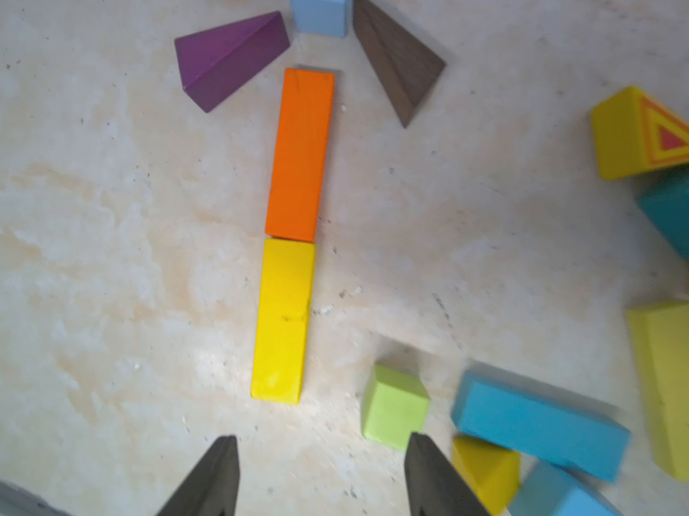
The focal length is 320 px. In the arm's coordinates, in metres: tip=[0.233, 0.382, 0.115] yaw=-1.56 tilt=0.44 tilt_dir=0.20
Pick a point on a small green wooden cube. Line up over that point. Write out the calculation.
Small green wooden cube: pixel (394, 404)
Where the gripper would land: (342, 343)
Gap right in the picture ≈ 0.029 m
Gap up in the picture ≈ -0.022 m
Picture right, in the arm's axes = (cos(yaw), sin(yaw)) = (cos(-1.56), sin(-1.56)) = (0.011, -1.000)
Picture up, in the arm's axes = (-sin(yaw), cos(yaw)) = (1.000, 0.011)
Move = gap right · picture right + gap up · picture up = 0.029 · (0.011, -1.000) + (-0.022) · (1.000, 0.011) = (-0.022, -0.029) m
Target = tip + move = (0.233, 0.382) + (-0.022, -0.029) = (0.211, 0.353) m
Length of the move = √((-0.022)² + (-0.029)²) = 0.036 m
Lined up before moving (within 0.02 m)? 0.036 ≥ 0.02, so no
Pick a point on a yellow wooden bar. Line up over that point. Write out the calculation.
Yellow wooden bar: pixel (282, 321)
Where the gripper would land: (342, 343)
Gap right in the picture ≈ -0.034 m
Gap up in the picture ≈ 0.014 m
Picture right, in the arm's axes = (cos(yaw), sin(yaw)) = (cos(-1.56), sin(-1.56)) = (0.011, -1.000)
Picture up, in the arm's axes = (-sin(yaw), cos(yaw)) = (1.000, 0.011)
Move = gap right · picture right + gap up · picture up = -0.034 · (0.011, -1.000) + 0.014 · (1.000, 0.011) = (0.014, 0.034) m
Target = tip + move = (0.233, 0.382) + (0.014, 0.034) = (0.247, 0.416) m
Length of the move = √(0.014² + 0.034²) = 0.037 m
Lined up before moving (within 0.02 m)? 0.037 ≥ 0.02, so no
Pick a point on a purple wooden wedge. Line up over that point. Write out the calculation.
Purple wooden wedge: pixel (227, 58)
Where the gripper would land: (342, 343)
Gap right in the picture ≈ -0.062 m
Gap up in the picture ≈ 0.149 m
Picture right, in the arm's axes = (cos(yaw), sin(yaw)) = (cos(-1.56), sin(-1.56)) = (0.011, -1.000)
Picture up, in the arm's axes = (-sin(yaw), cos(yaw)) = (1.000, 0.011)
Move = gap right · picture right + gap up · picture up = -0.062 · (0.011, -1.000) + 0.149 · (1.000, 0.011) = (0.148, 0.064) m
Target = tip + move = (0.233, 0.382) + (0.148, 0.064) = (0.381, 0.446) m
Length of the move = √(0.148² + 0.064²) = 0.161 m
Lined up before moving (within 0.02 m)? 0.161 ≥ 0.02, so no
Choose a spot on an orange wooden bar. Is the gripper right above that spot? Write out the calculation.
Orange wooden bar: pixel (301, 154)
Where the gripper would land: (342, 343)
Gap right in the picture ≈ -0.023 m
Gap up in the picture ≈ 0.103 m
Picture right, in the arm's axes = (cos(yaw), sin(yaw)) = (cos(-1.56), sin(-1.56)) = (0.011, -1.000)
Picture up, in the arm's axes = (-sin(yaw), cos(yaw)) = (1.000, 0.011)
Move = gap right · picture right + gap up · picture up = -0.023 · (0.011, -1.000) + 0.103 · (1.000, 0.011) = (0.103, 0.024) m
Target = tip + move = (0.233, 0.382) + (0.103, 0.024) = (0.336, 0.406) m
Length of the move = √(0.103² + 0.024²) = 0.106 m
Lined up (within 0.02 m)? 0.106 ≥ 0.02, so no
